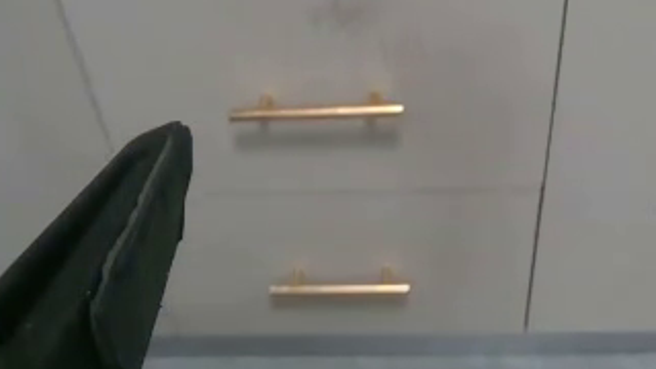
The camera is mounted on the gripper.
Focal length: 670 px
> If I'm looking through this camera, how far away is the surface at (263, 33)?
approx. 0.584 m
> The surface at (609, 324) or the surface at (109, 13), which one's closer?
the surface at (109, 13)
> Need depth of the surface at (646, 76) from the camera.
approx. 0.590 m
